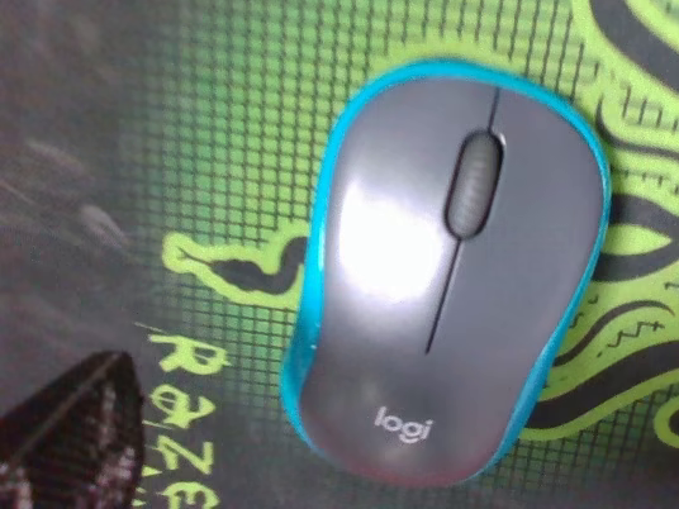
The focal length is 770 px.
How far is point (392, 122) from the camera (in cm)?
14.7
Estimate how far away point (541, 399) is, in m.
0.193
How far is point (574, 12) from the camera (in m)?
0.157
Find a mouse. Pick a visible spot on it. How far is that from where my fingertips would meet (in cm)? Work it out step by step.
Where the fingertips would meet: at (423, 397), depth ≈ 12.0 cm
Mouse: at (463, 204), depth ≈ 14.5 cm
Ahead = object depth - fingertip depth = 14.5 - 12.0 = 2.5 cm
Right of the fingertips ≈ 0.8 cm
Down from the fingertips ≈ -3.0 cm
Distance = sqrt(ahead^2 + right^2 + down^2) = sqrt(2.5^2 + 0.8^2 + (-3.0)^2) = 4.0 cm
